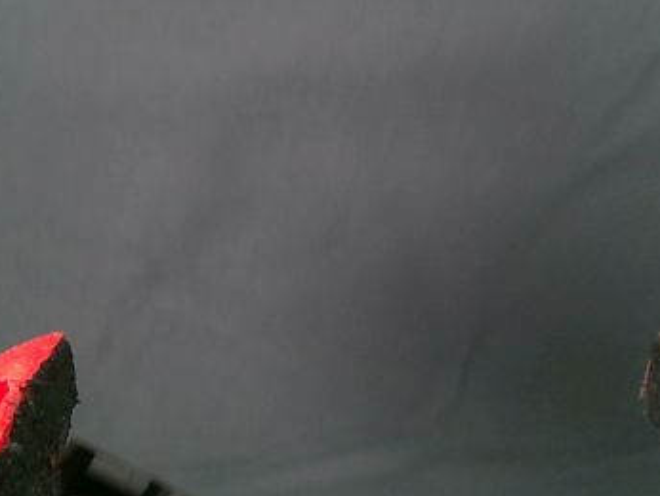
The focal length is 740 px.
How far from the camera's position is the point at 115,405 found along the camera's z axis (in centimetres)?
26.8

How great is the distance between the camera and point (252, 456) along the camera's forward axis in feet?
0.88

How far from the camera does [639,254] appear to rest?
0.745 ft

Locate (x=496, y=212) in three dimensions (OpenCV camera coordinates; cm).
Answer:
(5.1, -1.1, 22.9)

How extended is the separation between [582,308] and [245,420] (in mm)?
120

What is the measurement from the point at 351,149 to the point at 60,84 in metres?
0.10

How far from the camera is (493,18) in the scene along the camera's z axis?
0.690ft

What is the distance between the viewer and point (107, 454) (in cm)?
27.6

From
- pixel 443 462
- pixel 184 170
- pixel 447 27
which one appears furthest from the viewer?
pixel 443 462

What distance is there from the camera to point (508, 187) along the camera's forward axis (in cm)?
22.6

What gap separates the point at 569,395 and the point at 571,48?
11.0 centimetres

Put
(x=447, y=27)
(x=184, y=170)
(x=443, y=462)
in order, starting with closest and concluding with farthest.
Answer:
(x=447, y=27) → (x=184, y=170) → (x=443, y=462)

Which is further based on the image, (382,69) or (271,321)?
(271,321)

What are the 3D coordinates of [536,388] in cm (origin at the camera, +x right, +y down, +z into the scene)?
(6.7, 4.5, 24.5)

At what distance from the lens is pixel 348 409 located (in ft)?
0.84

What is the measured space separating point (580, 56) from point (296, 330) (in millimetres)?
124

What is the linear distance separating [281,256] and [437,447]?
0.08m

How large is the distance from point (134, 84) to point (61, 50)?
0.03 meters

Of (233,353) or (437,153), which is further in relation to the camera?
(233,353)

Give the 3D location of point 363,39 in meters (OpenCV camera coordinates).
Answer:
(0.010, -0.063, 0.217)

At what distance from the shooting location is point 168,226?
24.4 cm

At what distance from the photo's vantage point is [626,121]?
0.21 meters

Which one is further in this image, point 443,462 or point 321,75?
point 443,462
